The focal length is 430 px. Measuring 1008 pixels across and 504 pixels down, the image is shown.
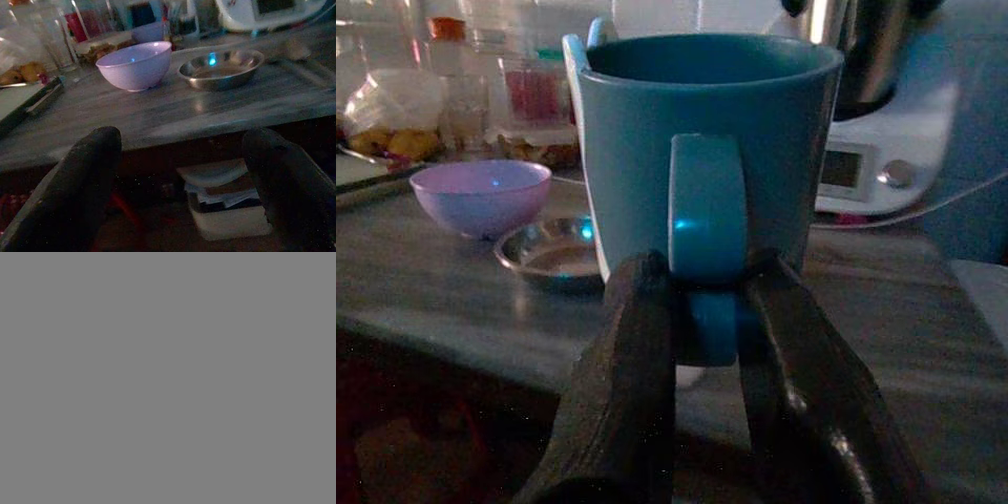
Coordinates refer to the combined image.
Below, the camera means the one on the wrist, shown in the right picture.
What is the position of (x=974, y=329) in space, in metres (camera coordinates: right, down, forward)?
(0.250, 0.068, 0.349)

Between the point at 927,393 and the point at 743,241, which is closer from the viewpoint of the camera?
the point at 743,241

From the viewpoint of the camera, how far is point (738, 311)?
8.4 cm

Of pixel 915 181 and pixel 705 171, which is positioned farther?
pixel 915 181

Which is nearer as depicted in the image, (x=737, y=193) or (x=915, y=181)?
(x=737, y=193)

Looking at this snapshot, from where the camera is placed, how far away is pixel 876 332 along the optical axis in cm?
34.5

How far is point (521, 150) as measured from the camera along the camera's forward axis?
69.5cm

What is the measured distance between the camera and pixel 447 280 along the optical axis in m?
0.382

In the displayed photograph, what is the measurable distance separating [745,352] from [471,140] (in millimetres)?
793

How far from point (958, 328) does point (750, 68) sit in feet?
1.022

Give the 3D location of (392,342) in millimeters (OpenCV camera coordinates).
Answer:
(-202, 70, 308)

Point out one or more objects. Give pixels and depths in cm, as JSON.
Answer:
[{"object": "worktop", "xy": [924, 317], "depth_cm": 36.8}, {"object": "blue mug", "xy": [704, 148], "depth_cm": 9.2}]

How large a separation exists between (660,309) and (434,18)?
909 mm

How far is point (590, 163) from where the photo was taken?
124 millimetres

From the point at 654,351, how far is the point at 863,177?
55.1 centimetres

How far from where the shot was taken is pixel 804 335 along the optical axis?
0.221 feet

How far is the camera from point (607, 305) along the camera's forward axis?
0.258 ft

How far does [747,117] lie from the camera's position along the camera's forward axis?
9.6cm
